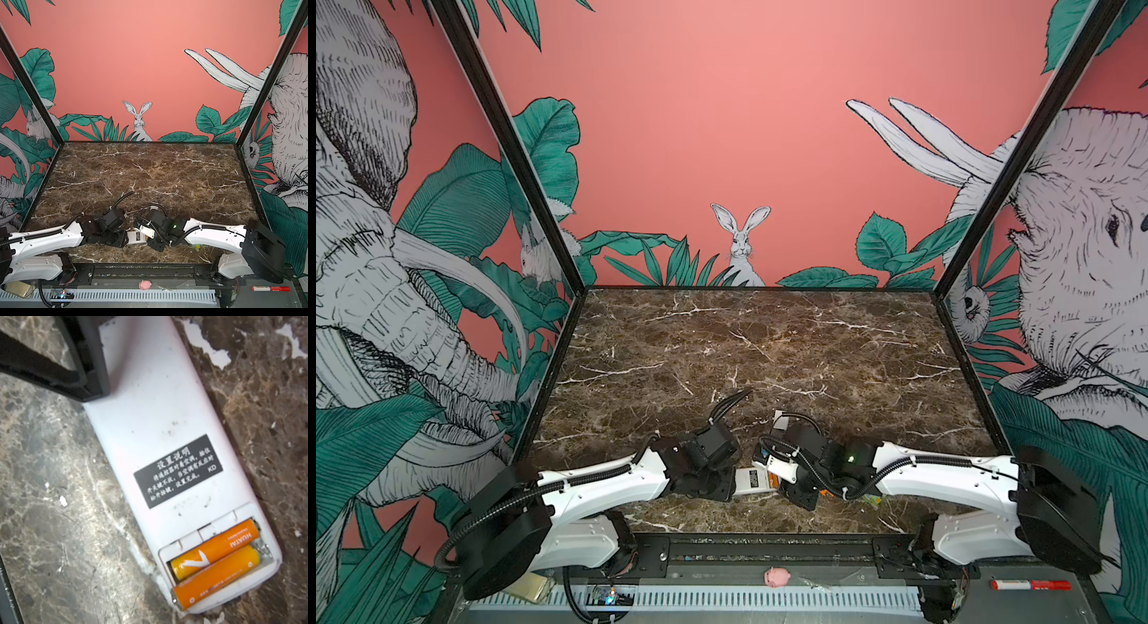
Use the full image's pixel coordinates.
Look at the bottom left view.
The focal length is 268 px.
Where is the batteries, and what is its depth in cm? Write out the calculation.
Location: (213, 549)
Edges: (173, 572), (256, 527)
Apparent size = sqrt((256 - 173)^2 + (572 - 527)^2) = 94 px
Physical size: about 4.2 cm
Distance from the camera = focal length * physical size / apparent size = 268 * 4.2 / 94 = 12.0 cm
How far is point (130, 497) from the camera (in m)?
0.122
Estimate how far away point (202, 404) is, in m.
0.120
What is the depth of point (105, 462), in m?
0.140
